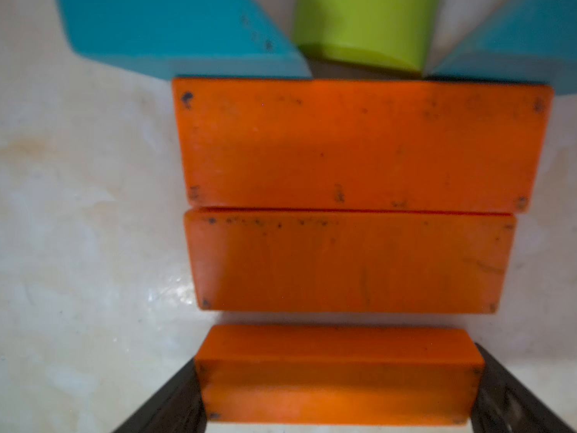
My fingers vs the orange block seen at (306,375): how far apart, left to right (mm)?
Answer:
Left 7 mm
